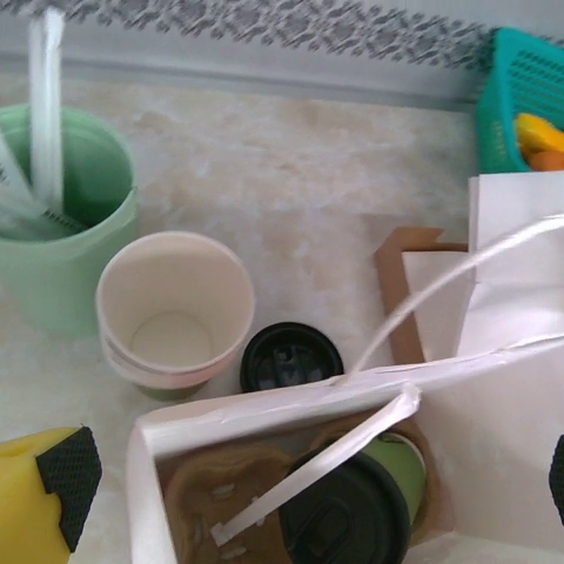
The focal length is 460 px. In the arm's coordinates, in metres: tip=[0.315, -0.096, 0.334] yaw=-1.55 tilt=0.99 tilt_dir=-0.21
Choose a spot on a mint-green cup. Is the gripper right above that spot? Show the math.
Mint-green cup: pixel (51, 276)
Where the gripper would land: (193, 512)
Offset right in the image ≈ -0.113 m
Offset up in the image ≈ 0.127 m
Image right, in the arm's axes = (cos(yaw), sin(yaw)) = (cos(-1.55), sin(-1.55)) = (0.021, -1.000)
Image up, in the arm's axes = (-sin(yaw), cos(yaw)) = (1.000, 0.021)
Move = offset right * image right + offset up * image up = -0.113 * (0.021, -1.000) + 0.127 * (1.000, 0.021) = (0.125, 0.116) m
New position = tip + move = (0.315, -0.096) + (0.125, 0.116) = (0.440, 0.020) m
Length of the move = sqrt(0.125^2 + 0.116^2) = 0.171 m
Lined up (within 0.02 m)? 0.171 >= 0.02, so no
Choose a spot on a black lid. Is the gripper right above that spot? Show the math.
Black lid: pixel (288, 353)
Where the gripper would land: (193, 512)
Offset right in the image ≈ 0.066 m
Offset up in the image ≈ 0.132 m
Image right, in the arm's axes = (cos(yaw), sin(yaw)) = (cos(-1.55), sin(-1.55)) = (0.021, -1.000)
Image up, in the arm's axes = (-sin(yaw), cos(yaw)) = (1.000, 0.021)
Move = offset right * image right + offset up * image up = 0.066 * (0.021, -1.000) + 0.132 * (1.000, 0.021) = (0.133, -0.063) m
New position = tip + move = (0.315, -0.096) + (0.133, -0.063) = (0.448, -0.159) m
Length of the move = sqrt(0.133^2 + (-0.063)^2) = 0.147 m
Lined up (within 0.02 m)? 0.147 >= 0.02, so no
